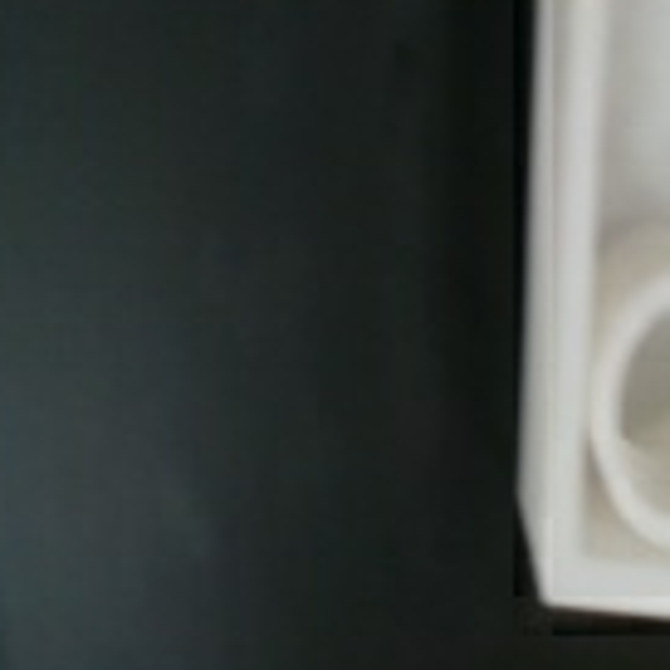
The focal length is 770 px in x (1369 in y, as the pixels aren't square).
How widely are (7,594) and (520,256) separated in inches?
5.43

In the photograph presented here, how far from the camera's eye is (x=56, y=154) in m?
0.184

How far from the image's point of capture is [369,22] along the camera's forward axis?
173 mm

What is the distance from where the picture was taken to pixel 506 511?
0.190 metres

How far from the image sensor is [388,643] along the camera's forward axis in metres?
0.198

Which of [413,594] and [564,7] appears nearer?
[564,7]

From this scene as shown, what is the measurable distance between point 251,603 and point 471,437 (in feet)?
0.202

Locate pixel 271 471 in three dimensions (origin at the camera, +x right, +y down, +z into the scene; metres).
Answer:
(-0.016, 0.019, 0.193)

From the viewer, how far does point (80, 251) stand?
0.615ft

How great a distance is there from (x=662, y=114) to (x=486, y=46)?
1.57 inches

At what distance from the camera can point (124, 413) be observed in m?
0.193

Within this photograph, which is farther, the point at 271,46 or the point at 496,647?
the point at 496,647

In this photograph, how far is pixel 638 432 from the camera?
7.06 inches

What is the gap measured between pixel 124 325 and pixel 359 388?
0.056m

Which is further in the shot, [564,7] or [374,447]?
[374,447]

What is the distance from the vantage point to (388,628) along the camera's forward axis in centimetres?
19.8

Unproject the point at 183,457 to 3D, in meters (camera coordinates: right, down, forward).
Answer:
(-0.037, 0.017, 0.194)

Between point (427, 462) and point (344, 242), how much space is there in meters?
0.037

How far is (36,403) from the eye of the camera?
195 millimetres

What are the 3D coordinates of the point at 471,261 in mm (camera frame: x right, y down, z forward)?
(32, -10, 180)
